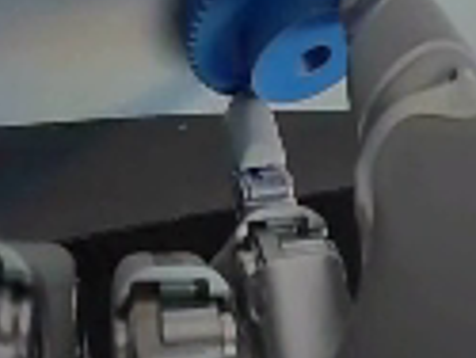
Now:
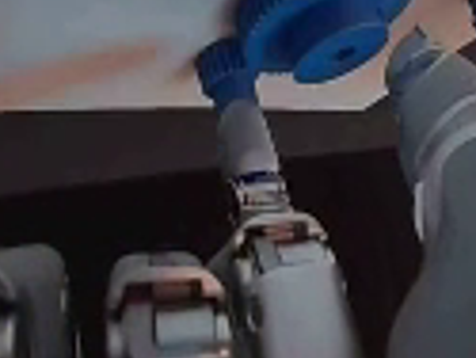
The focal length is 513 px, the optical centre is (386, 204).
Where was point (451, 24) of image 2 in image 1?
out of view
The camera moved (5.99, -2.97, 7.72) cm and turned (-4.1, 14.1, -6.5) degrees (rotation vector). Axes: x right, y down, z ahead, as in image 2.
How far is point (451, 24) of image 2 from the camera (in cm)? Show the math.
In image 1: out of view, so can't triangulate
Estimated depth: about 25.0 cm
